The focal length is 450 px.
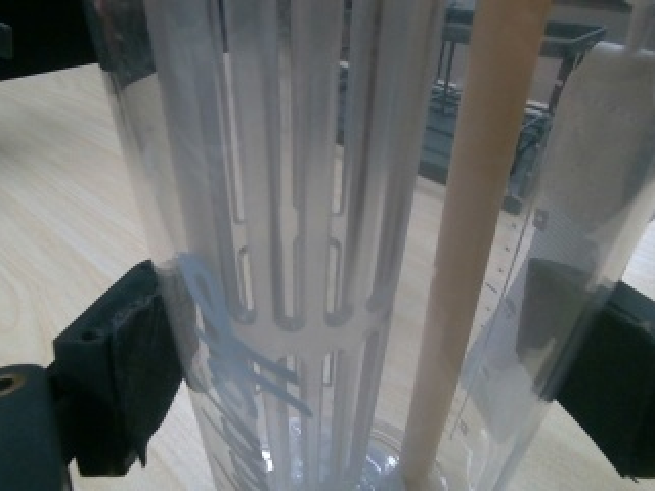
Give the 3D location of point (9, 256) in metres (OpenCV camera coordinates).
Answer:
(-0.174, 0.006, 0.236)

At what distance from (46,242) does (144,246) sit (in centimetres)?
5.7

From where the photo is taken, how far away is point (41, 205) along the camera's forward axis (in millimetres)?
279

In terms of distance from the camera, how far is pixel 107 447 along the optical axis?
67mm

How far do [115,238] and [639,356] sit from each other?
252 mm

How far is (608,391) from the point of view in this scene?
74 millimetres

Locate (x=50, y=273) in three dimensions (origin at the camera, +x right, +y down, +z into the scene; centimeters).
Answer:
(-14.5, 1.4, 22.7)

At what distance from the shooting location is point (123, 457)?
0.068 metres

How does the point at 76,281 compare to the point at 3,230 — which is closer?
the point at 76,281

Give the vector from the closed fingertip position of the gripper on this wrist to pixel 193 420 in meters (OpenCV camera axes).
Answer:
(-0.056, 0.056, 0.050)

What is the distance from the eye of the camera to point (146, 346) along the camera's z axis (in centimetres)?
7.3

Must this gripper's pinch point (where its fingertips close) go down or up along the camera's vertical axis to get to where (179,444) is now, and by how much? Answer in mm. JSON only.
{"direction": "down", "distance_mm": 62}

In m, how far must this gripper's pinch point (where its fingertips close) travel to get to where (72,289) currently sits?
0.170

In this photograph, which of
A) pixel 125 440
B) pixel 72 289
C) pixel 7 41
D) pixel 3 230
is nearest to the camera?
pixel 125 440

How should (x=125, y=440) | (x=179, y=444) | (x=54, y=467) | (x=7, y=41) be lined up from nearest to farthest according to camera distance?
1. (x=54, y=467)
2. (x=125, y=440)
3. (x=179, y=444)
4. (x=7, y=41)

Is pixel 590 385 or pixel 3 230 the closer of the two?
pixel 590 385

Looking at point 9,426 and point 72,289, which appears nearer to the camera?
point 9,426

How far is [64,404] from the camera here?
0.062 m

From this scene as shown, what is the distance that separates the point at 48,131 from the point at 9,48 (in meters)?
0.069

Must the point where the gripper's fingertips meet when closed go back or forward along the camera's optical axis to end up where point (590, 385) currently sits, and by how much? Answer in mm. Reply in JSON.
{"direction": "back", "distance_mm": 34}

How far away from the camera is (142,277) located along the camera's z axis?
3.22 inches

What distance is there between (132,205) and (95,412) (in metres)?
0.241

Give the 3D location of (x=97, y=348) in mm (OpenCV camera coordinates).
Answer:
(-33, 15, 62)

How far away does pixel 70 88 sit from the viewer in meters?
0.466

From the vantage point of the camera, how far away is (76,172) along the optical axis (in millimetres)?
315
